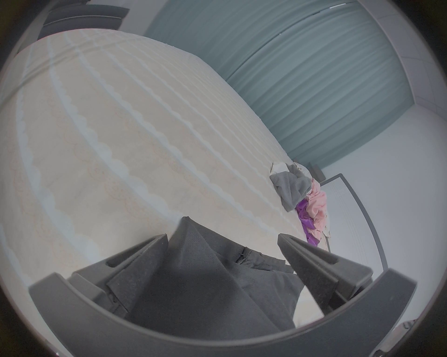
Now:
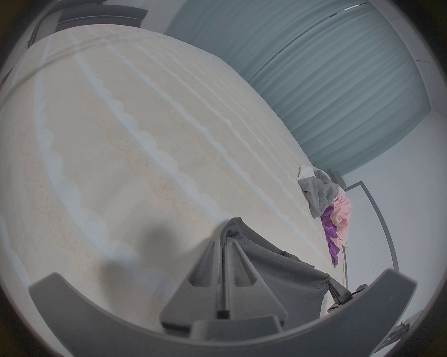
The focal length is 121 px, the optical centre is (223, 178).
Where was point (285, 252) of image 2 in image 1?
[246, 248]
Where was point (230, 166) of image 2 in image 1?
[184, 167]
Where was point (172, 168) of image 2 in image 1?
[125, 173]
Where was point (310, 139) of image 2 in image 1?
[289, 134]
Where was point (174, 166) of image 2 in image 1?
[126, 172]
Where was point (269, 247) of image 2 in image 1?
[223, 242]
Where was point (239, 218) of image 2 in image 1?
[188, 217]
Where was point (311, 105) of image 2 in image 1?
[289, 101]
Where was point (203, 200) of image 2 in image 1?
[152, 200]
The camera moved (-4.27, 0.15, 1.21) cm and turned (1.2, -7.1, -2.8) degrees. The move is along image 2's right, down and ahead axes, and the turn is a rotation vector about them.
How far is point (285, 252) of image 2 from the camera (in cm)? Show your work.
Same point in image 1: (246, 248)
Lens distortion: too large to triangulate
Depth by eye ≈ 14.5 cm
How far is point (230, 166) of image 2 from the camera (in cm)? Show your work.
Same point in image 1: (184, 167)
Lens distortion: small
With the camera's turn undone = (184, 167) rotated by (-1.2, 7.1, 2.8) degrees = (201, 168)
Parallax in x = 201 − 230 = -29 px
Pixels from centre = 201 − 223 = -22 px
Depth = (focal length × move right − pixels from centre × move ahead) / parallax = (121 × (-4.27) − (-22) × 1.21) / (-29) = (-516.67 − (-26.62)) / (-29) = -490.05 / (-29) = 16.9 cm
